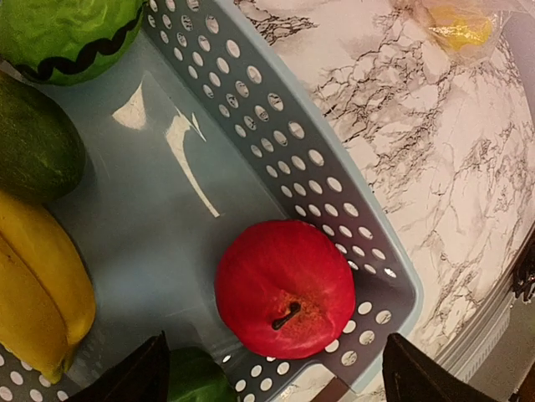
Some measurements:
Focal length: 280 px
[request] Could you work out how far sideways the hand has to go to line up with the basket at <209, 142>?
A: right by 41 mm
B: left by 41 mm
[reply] B
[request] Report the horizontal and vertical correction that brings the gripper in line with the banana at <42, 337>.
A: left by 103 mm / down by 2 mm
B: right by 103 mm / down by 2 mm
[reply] A
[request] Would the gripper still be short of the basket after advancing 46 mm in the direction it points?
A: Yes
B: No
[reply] A
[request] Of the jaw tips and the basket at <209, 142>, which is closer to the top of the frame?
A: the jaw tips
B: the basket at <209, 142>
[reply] B
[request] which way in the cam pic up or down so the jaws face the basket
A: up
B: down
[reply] A
